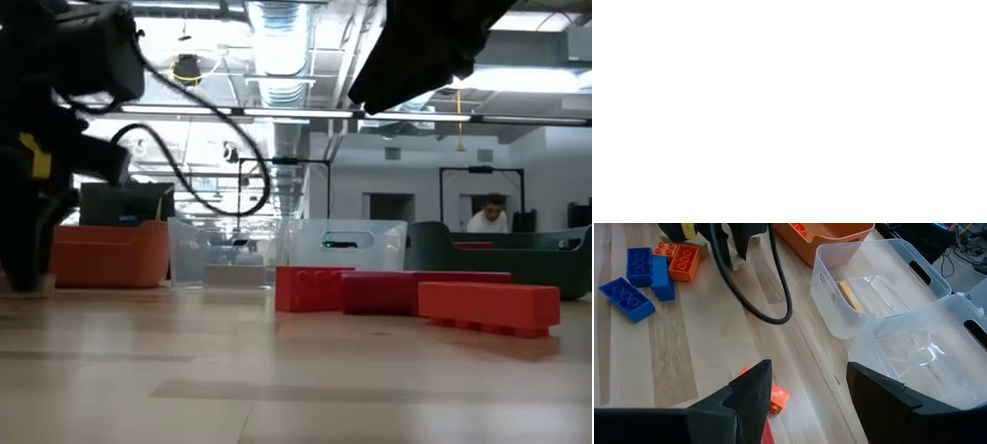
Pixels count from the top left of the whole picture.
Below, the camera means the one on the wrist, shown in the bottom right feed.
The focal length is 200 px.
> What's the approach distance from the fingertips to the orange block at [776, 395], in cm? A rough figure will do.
About 9 centimeters.
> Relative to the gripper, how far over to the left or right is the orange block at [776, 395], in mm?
Left 30 millimeters.
